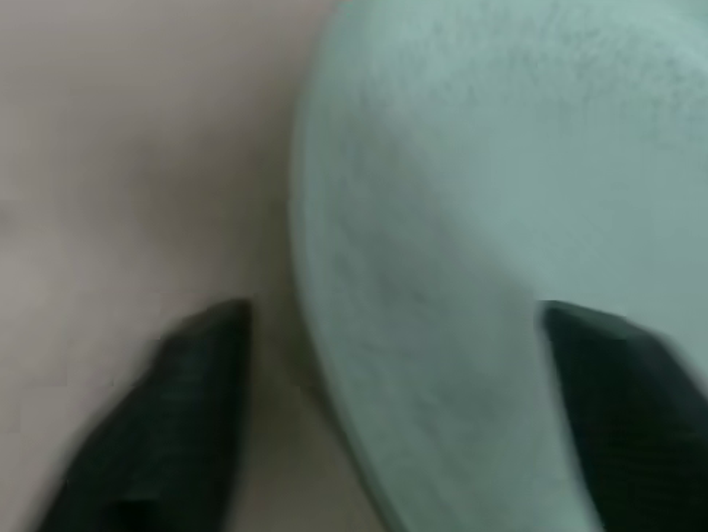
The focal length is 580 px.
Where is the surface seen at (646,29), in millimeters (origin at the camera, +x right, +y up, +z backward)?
(88, 71, -173)

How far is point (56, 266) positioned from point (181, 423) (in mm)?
41

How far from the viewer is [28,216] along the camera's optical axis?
0.305ft

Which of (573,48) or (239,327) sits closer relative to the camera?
(239,327)

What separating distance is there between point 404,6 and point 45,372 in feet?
0.351

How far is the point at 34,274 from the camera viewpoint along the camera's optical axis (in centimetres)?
9.1

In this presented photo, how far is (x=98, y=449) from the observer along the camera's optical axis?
0.213 ft

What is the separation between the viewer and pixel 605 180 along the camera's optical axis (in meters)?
0.153

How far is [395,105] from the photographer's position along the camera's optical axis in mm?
127

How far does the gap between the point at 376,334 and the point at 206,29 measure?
0.067 metres

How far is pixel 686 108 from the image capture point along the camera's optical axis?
17.4 centimetres

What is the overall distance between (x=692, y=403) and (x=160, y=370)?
0.226 feet

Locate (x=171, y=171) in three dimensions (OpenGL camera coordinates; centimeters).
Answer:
(-3.2, 1.7, -10.1)

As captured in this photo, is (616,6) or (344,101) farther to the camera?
(616,6)

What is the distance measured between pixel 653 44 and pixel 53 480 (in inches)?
7.48

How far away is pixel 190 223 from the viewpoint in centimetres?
10.0

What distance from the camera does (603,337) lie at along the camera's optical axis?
0.086 m

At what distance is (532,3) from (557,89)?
0.95 inches

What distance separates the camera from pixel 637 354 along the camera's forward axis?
7.9 cm

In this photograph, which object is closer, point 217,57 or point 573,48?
point 217,57

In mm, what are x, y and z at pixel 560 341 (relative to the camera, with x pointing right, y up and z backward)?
(34, -13, -96)
